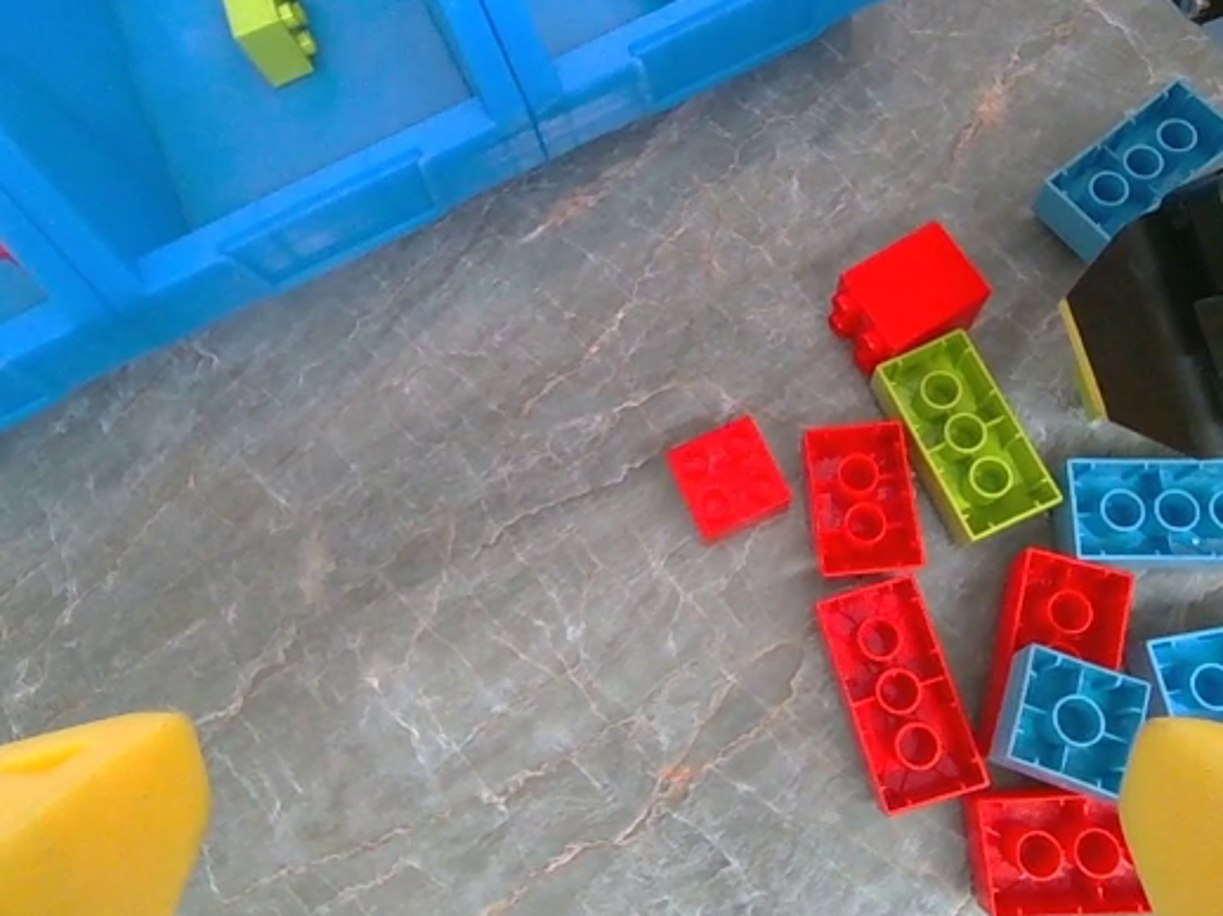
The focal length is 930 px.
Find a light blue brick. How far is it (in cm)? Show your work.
Pixel: (1172, 140)
Opposite edges: (1056, 230), (1213, 108)
Size in pixels = √((1213 - 1056)² + (230 - 108)²) = 199 px
Real size ≈ 6.8 cm
Distance = focal length · real size / size in pixels = 930 · 6.8 / 199 = 31.8 cm
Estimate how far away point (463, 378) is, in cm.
34.3
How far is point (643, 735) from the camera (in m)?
0.300
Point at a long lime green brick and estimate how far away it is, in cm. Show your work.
Pixel: (978, 461)
Opposite edges: (916, 350), (1012, 524)
Size in pixels = √((1012 - 916)² + (524 - 350)²) = 199 px
Real size ≈ 6.4 cm
Distance = focal length · real size / size in pixels = 930 · 6.4 / 199 = 29.9 cm
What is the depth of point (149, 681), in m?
0.322
